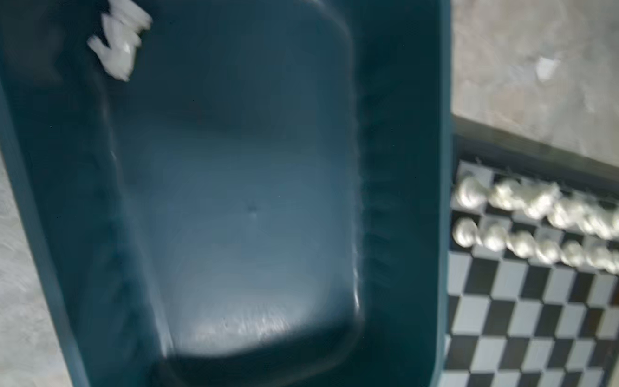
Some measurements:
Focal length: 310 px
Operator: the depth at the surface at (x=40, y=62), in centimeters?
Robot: 11.5
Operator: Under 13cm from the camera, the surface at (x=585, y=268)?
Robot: No.
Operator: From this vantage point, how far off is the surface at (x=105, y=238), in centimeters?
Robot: 14.5
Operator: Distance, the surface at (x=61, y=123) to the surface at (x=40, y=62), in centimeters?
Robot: 2.0
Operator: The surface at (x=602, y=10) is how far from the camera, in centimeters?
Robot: 26.0
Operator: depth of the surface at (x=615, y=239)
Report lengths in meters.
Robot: 0.269
